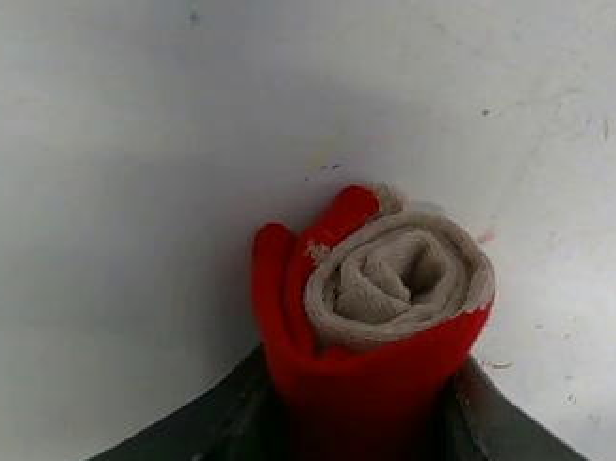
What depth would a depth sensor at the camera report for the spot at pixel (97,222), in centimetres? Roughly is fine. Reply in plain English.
Roughly 12 cm.
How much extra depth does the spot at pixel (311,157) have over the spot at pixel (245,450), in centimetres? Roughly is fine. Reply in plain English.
The spot at pixel (311,157) is 4 cm farther back.
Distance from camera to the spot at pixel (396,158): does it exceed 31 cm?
nope
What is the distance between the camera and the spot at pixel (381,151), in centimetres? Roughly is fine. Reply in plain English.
It's about 13 cm away.
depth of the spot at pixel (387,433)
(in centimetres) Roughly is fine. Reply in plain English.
Roughly 12 cm from the viewpoint.
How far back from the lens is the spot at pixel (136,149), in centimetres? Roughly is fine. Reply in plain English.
11 cm from the camera.
